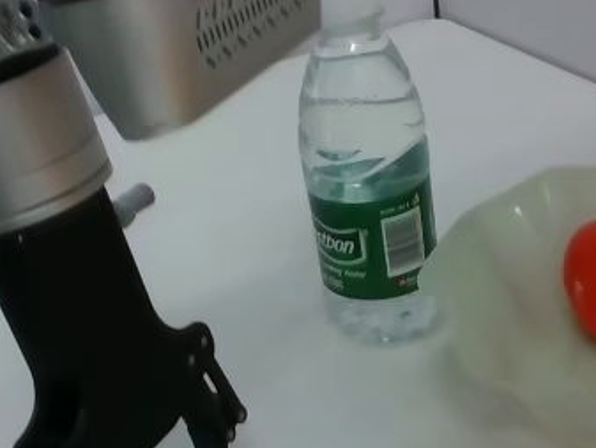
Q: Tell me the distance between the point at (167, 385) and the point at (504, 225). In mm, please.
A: Just about 219 mm.
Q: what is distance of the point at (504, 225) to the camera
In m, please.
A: Maybe 0.530 m.
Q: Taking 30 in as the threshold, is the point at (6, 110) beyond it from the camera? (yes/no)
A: No.
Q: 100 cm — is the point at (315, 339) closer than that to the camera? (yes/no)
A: Yes.
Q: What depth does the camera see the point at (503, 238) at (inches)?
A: Estimated at 20.7 in.
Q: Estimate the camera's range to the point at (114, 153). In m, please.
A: About 0.817 m.
